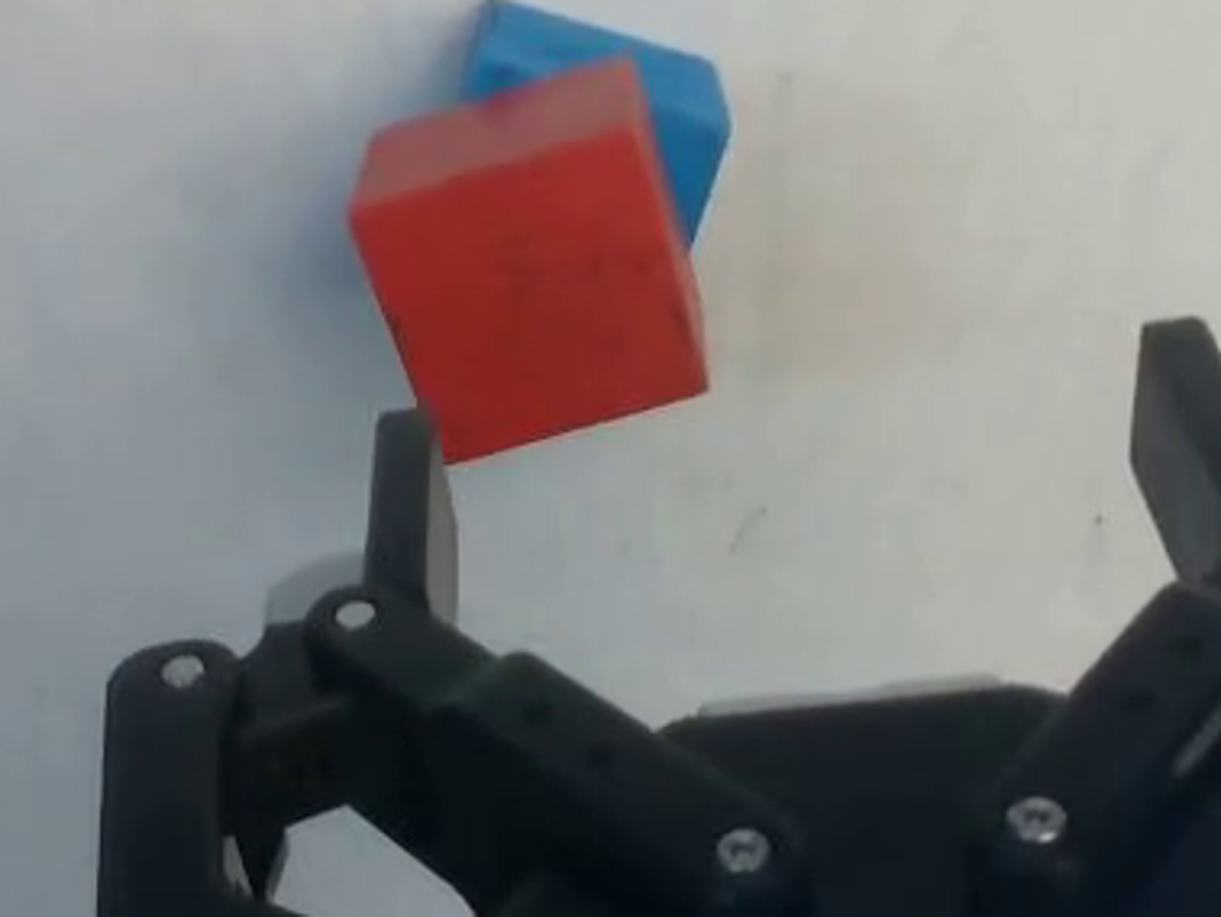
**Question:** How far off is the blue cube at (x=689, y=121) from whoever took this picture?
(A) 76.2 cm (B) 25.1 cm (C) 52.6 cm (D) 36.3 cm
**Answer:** (D)

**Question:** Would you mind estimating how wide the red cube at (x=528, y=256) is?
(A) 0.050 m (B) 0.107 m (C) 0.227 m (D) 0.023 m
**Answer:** (A)

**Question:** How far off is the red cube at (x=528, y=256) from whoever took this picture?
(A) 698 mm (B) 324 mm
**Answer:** (B)

